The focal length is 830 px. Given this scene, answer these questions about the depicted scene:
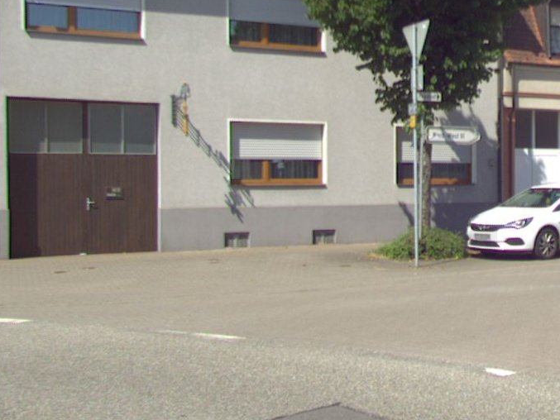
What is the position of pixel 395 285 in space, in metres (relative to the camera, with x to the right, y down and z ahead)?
(1.70, 1.07, 11.97)

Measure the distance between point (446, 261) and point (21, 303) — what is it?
7.22 m

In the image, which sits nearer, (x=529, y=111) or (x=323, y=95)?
(x=323, y=95)

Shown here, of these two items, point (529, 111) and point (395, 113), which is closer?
point (395, 113)

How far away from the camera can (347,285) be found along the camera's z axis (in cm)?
1220

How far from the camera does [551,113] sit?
21.8m

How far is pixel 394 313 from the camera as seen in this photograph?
9.24m

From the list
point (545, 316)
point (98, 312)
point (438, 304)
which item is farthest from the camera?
point (98, 312)

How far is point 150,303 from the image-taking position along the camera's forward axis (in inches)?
434

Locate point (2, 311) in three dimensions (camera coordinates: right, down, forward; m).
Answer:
(-3.32, 1.20, 11.11)

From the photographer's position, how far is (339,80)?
1962cm

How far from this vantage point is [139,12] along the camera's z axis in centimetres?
1838

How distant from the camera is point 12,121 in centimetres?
1818

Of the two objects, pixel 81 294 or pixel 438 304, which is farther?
pixel 81 294

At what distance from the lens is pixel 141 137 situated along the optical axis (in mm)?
18863

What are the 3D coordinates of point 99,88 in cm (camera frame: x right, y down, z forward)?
(-362, -245, 1818)

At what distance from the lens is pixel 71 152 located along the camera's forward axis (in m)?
18.4

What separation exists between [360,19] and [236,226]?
5483 mm

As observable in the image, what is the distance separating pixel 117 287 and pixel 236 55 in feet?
24.8

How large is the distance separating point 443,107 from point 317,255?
4086 mm

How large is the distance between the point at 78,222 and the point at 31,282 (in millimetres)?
4551

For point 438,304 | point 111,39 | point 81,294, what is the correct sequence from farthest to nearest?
point 111,39 > point 81,294 > point 438,304

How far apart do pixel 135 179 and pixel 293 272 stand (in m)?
5.92
